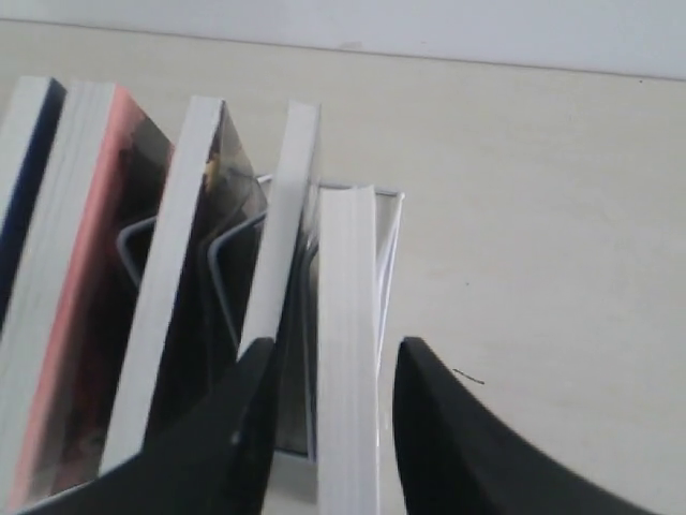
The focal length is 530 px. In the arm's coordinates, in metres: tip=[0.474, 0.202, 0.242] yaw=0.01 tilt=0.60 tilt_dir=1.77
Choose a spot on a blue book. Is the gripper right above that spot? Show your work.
Blue book: at (27, 161)
Where the gripper would land: (352, 373)
Error right in the picture ≈ -0.118 m
Error up in the picture ≈ 0.072 m
Picture right, in the arm's axes = (cos(yaw), sin(yaw)) = (cos(0.01), sin(0.01)) = (1.000, 0.010)
Picture up, in the arm's axes = (-sin(yaw), cos(yaw)) = (-0.010, 1.000)
Move = error right × picture right + error up × picture up = -0.118 × (1.000, 0.010) + 0.072 × (-0.010, 1.000) = (-0.119, 0.071) m
Target = tip + move = (0.474, 0.202) + (-0.119, 0.071) = (0.355, 0.273) m
Distance to move = √((-0.119)² + 0.071²) = 0.139 m
Lined up (within 0.02 m)? 0.139 ≥ 0.02, so no
